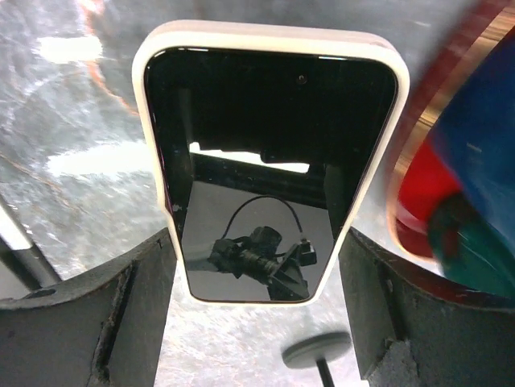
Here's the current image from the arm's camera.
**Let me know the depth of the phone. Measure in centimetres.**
9.2

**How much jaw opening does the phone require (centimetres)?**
7.4

